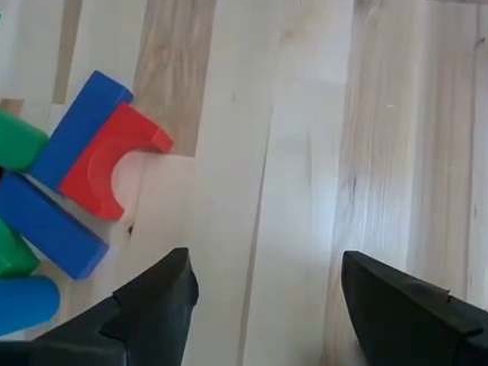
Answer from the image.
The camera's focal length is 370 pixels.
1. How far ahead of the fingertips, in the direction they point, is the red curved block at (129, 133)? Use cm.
Approximately 11 centimetres
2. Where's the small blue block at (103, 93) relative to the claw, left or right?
Left
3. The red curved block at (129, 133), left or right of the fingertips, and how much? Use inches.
Left: 3 inches
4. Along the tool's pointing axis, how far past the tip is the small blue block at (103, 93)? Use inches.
Approximately 5 inches
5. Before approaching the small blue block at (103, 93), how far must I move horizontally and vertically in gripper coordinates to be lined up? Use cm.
Left: 9 centimetres; up: 4 centimetres
